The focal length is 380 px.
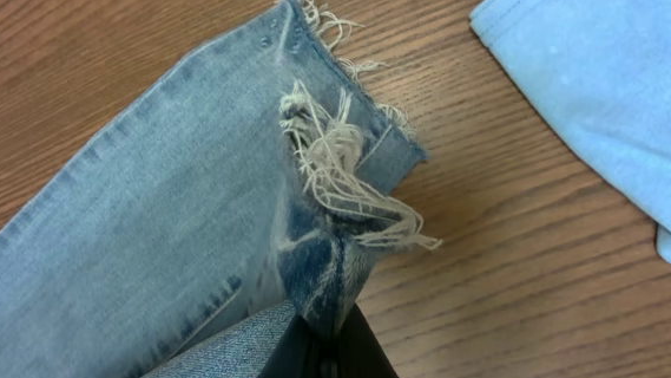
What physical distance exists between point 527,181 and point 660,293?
0.082 metres

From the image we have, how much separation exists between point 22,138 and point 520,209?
1.054 ft

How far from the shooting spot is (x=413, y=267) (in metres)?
0.212

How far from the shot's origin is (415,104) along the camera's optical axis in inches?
8.13

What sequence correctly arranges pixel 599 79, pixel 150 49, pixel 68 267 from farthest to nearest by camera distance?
pixel 68 267
pixel 150 49
pixel 599 79

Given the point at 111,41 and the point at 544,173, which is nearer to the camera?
the point at 544,173

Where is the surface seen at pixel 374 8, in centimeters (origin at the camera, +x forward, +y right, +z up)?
(20.7, 2.1, 9.9)

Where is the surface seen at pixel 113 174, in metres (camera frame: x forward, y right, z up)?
(0.245, -0.145, 0.010)

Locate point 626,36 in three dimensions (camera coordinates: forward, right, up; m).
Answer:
(0.177, 0.135, 0.071)

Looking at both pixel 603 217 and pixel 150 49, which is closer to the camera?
pixel 603 217

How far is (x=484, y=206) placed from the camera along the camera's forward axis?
20.3cm

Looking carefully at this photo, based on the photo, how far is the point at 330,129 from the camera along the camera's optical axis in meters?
0.210

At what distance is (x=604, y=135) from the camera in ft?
0.604

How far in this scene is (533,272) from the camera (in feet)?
0.658

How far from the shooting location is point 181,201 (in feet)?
0.777

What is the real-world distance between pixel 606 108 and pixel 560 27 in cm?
4.4

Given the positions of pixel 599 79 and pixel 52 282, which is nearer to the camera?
pixel 599 79

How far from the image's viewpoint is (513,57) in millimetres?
191

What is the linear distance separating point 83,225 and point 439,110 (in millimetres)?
239

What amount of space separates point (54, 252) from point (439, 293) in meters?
0.255

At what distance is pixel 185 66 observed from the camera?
9.06 inches

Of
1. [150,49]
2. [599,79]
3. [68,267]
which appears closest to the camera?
[599,79]

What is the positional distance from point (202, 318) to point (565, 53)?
0.818 feet
